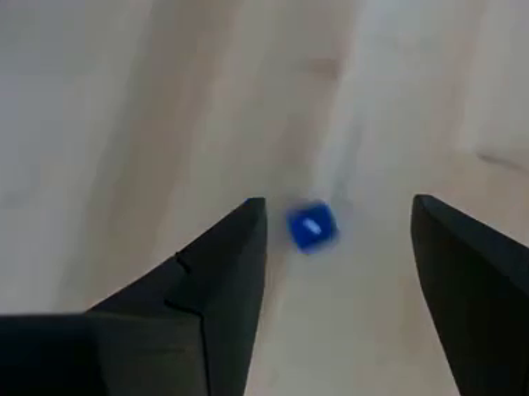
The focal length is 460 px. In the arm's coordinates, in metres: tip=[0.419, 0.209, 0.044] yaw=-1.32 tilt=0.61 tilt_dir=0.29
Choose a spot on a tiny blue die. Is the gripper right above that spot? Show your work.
Tiny blue die: at (309, 227)
Spot straight below the gripper: (340, 237)
Error right in the picture ≈ -0.011 m
Error up in the picture ≈ 0.003 m
Picture right, in the arm's axes = (cos(yaw), sin(yaw)) = (cos(-1.32), sin(-1.32)) = (0.248, -0.969)
Picture up, in the arm's axes = (-sin(yaw), cos(yaw)) = (0.969, 0.248)
Move = error right * picture right + error up * picture up = -0.011 * (0.248, -0.969) + 0.003 * (0.969, 0.248) = (0.000, 0.011) m
Goal = tip + move = (0.419, 0.209) + (0.000, 0.011) = (0.419, 0.220) m
Distance to move = sqrt(0.000^2 + 0.011^2) = 0.011 m
Lined up (within 0.02 m)? 0.011 < 0.02, so yes
